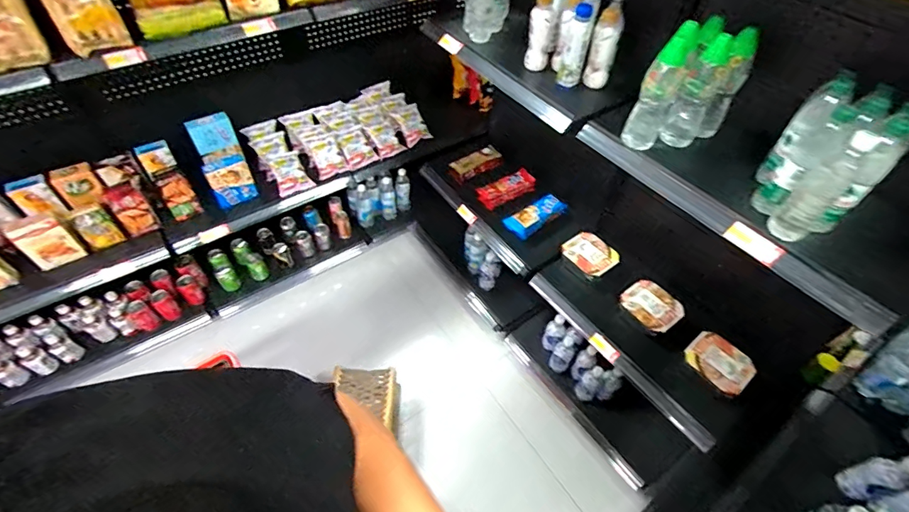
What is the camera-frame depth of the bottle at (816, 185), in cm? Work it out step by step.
Edges: (871, 130), (776, 238)
Real span across the line of sight ≈ 25.1 cm
Span in the image = √((871 - 776)² + (238 - 130)²) = 144 px
Focal length ≈ 430 px
Distance from the camera = focal length × real span / span in the image = 430 × 25.1 / 144 = 75.0 cm
